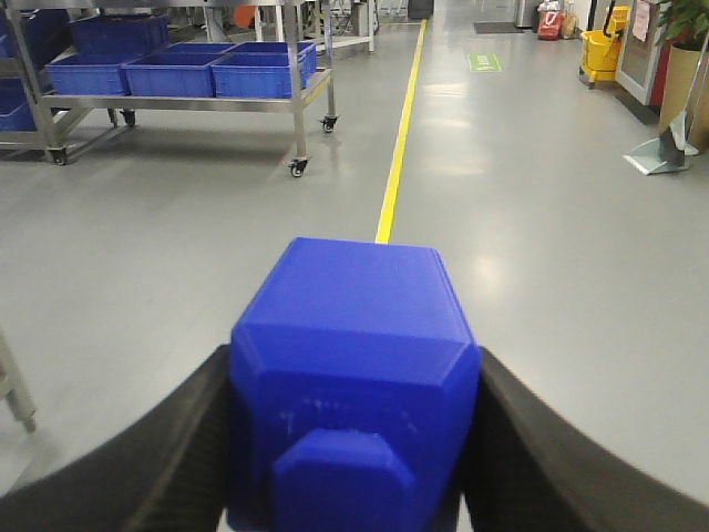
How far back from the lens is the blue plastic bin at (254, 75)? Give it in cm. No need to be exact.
269

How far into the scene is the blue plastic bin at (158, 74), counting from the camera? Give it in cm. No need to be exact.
277

